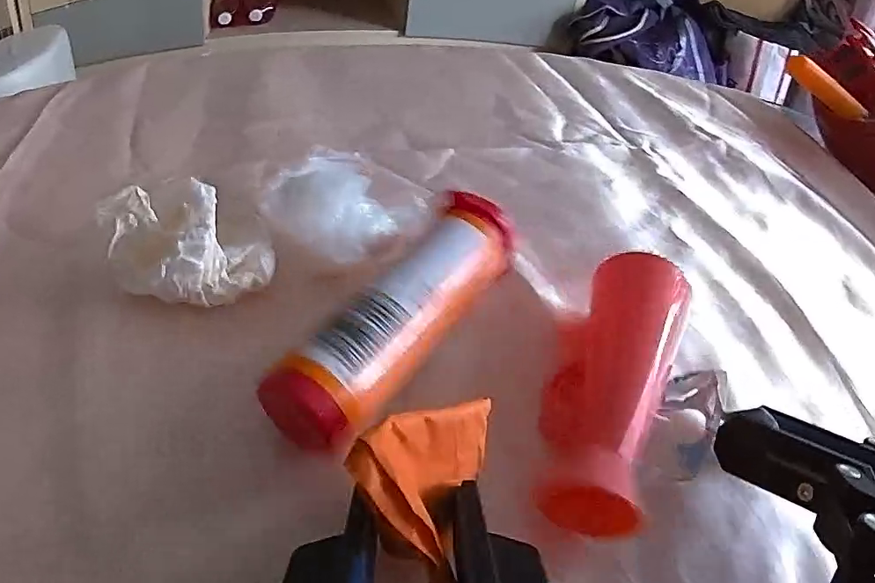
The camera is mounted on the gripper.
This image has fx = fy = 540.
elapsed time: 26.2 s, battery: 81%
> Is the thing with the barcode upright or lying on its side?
Lying on its side
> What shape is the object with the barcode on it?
It is a long cylinder.
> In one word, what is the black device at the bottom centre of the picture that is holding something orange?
Gripper
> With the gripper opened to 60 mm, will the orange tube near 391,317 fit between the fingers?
yes
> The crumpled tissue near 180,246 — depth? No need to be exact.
roughly 145 mm
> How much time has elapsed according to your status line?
The elapsed time is 26.2 s.
